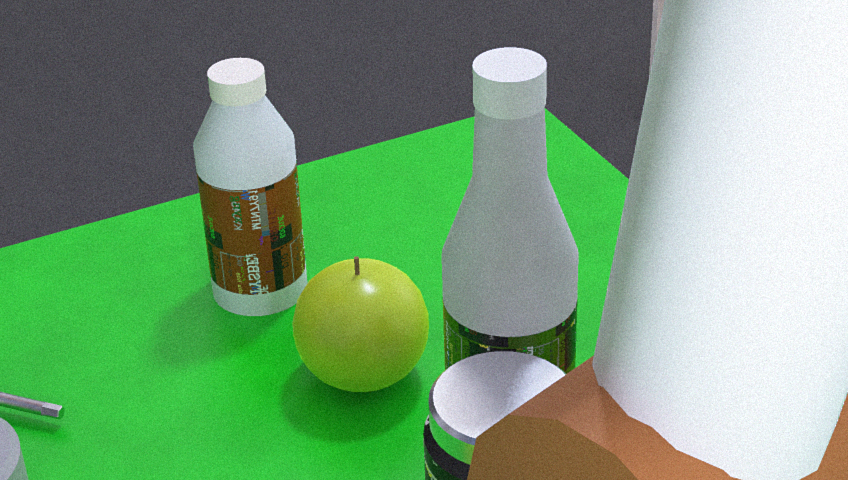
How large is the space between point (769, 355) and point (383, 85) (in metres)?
2.440

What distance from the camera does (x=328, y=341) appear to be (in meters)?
0.783

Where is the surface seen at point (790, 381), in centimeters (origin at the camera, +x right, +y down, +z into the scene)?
(10.5, 4.1, 44.5)

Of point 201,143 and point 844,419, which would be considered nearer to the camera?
point 844,419

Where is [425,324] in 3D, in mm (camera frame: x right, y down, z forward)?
(1, 44, 804)

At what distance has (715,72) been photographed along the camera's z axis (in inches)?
15.40

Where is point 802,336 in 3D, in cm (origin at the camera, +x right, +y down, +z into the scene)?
(10.6, 2.7, 43.3)

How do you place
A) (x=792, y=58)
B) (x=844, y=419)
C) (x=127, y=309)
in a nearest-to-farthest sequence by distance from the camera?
(x=792, y=58) < (x=844, y=419) < (x=127, y=309)

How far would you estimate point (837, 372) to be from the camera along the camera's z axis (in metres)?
0.453

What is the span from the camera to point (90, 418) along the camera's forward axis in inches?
31.89

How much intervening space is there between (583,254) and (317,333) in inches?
7.99

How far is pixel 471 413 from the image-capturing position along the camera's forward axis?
632 mm

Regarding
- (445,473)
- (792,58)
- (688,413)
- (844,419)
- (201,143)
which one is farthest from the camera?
(201,143)

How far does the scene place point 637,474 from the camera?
45.8 cm

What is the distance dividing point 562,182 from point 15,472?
404 millimetres

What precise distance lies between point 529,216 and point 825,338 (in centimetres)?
22.7

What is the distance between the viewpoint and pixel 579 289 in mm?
890

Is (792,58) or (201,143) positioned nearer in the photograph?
(792,58)

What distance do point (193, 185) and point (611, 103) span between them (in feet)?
2.481

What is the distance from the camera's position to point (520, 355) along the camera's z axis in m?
0.662

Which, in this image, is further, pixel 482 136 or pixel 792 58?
pixel 482 136

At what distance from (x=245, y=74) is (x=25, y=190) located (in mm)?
1858

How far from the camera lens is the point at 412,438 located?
2.589ft
